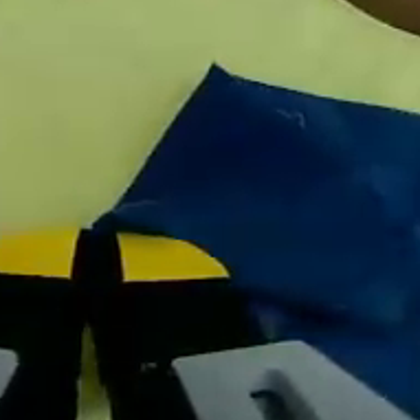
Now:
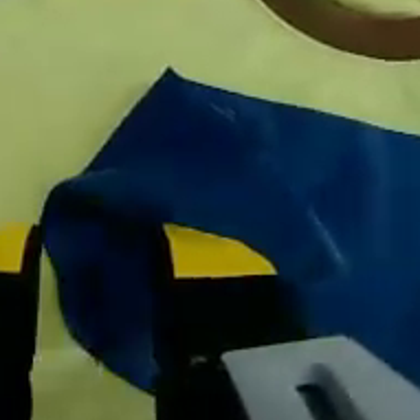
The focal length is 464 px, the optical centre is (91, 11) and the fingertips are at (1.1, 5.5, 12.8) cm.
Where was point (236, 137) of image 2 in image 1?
[306, 144]
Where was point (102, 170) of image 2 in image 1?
[152, 193]
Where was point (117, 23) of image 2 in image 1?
[147, 9]
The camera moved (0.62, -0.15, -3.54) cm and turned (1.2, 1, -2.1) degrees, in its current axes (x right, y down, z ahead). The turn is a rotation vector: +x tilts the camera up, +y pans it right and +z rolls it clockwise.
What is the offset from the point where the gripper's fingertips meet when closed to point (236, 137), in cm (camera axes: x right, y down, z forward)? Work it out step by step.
Same point in image 1: (306, 144)
Lens distortion: too large to triangulate
Depth by eye ≈ 14.8 cm
Right of the camera ≈ 4.9 cm
Down from the camera ≈ 4.3 cm
Offset = (right, down, depth) − fingertips = (4.9, 4.3, 14.8) − (1.1, 5.5, 12.8) = (3.8, -1.2, 2.0) cm
Between the fingers? no
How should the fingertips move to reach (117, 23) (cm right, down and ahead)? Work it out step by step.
Same point in image 1: (147, 9)
Lens distortion: small
With the camera's turn undone = (147, 9) rotated by (-1.2, -1, 2.1) degrees = (139, 21)
Disparity in x = 139 − 117 = 22 px
Pixels from centre = 139 − 91 = 48 px
Depth = (focal length × move right − pixels from centre × move ahead) / disparity = (464 × 0.62 − 48 × (-3.54)) / 22 = (287.68 − (-169.92)) / 22 = 457.6 / 22 = 20.8 cm
Right of the camera = (x − centre x) × depth / focal length = (117 − 91) × 20.8 / 464 = 1.2 cm
Down from the camera = (y − centre y) × depth / focal length = (23 − 11) × 20.8 / 464 = 0.5 cm
Offset = (right, down, depth) − fingertips = (1.2, 0.5, 20.8) − (1.1, 5.5, 12.8) = (0.1, -5.0, 8.0) cm
Between the fingers? no
